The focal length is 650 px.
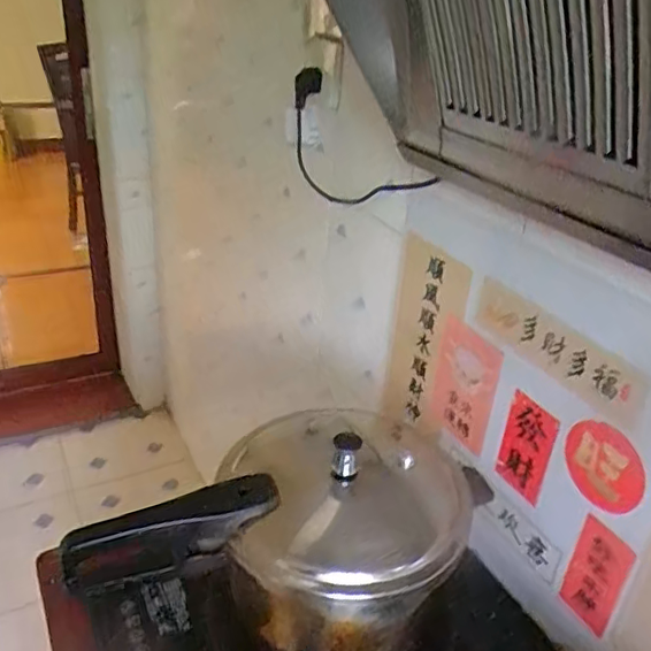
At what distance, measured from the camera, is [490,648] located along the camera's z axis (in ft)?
2.346

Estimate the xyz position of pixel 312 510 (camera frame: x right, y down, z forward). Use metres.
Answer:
(-0.014, 0.190, 0.673)

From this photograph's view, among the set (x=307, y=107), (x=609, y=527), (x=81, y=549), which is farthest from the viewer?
(x=307, y=107)

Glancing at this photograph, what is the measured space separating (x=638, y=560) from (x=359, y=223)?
1.976 ft

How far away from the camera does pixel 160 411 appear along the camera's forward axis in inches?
92.77

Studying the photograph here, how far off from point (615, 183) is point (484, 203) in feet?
0.613

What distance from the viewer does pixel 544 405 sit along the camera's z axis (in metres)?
0.677

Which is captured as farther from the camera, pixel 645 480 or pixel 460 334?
pixel 460 334

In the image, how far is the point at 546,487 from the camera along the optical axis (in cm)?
69.6

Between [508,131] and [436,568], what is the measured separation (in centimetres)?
38.2

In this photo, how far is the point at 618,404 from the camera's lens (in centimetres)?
59.7

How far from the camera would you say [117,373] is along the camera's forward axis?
2.257m

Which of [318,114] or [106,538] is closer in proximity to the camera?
[106,538]

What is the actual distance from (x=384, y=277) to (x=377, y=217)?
0.564 feet

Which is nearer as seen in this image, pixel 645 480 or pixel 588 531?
pixel 645 480

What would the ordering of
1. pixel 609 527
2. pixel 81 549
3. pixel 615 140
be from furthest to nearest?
pixel 609 527 → pixel 81 549 → pixel 615 140

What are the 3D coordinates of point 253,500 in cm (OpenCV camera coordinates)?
(-6.3, 15.5, 57.6)

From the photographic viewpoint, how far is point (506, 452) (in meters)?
0.733

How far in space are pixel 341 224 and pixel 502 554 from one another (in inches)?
20.48

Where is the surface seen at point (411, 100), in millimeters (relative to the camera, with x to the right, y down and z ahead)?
(92, -241, 700)

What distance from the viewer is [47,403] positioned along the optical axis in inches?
88.35

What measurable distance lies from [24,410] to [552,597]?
6.531 feet

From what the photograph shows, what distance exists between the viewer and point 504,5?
1.677 ft
